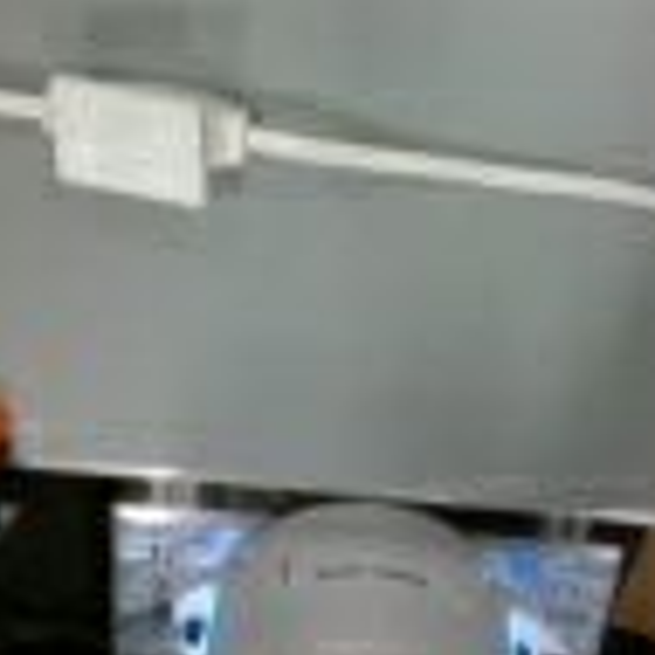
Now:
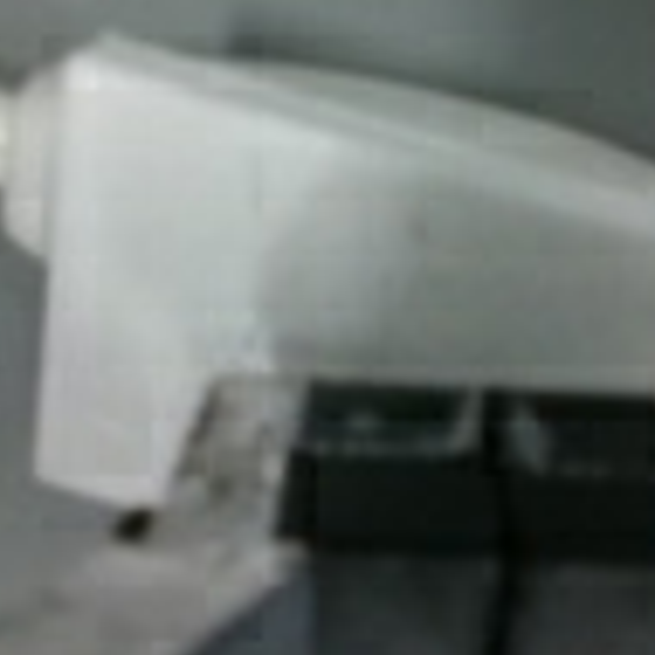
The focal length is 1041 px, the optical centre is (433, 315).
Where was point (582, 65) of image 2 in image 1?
[178, 65]
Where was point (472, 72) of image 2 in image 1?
[151, 71]
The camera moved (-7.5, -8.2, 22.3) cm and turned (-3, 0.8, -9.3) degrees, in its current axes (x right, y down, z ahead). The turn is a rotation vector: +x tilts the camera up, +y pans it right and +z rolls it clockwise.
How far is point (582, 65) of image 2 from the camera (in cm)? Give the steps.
In image 1: (178, 65)
Lens distortion: small
Without the rotation = (178, 65) rotated by (3, -0.8, 9.3) degrees = (208, -34)
Disparity in x = 208 - 582 = -374 px
Pixels from centre = 208 - 433 = -225 px
Depth = (focal length * move right - pixels from centre * move ahead) / disparity = (1041 * (-7.5) - (-225) * 22.3) / (-374) = (-7807.5 - (-5017.5)) / (-374) = -2790 / (-374) = 7.5 cm
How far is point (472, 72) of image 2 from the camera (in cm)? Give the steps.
In image 1: (151, 71)
Lens distortion: small
Without the rotation = (151, 71) rotated by (3, -0.8, 9.3) degrees = (180, -33)
Disparity in x = 180 - 472 = -292 px
Pixels from centre = 180 - 433 = -253 px
Depth = (focal length * move right - pixels from centre * move ahead) / disparity = (1041 * (-7.5) - (-253) * 22.3) / (-292) = (-7807.5 - (-5641.9)) / (-292) = -2165.6 / (-292) = 7.4 cm
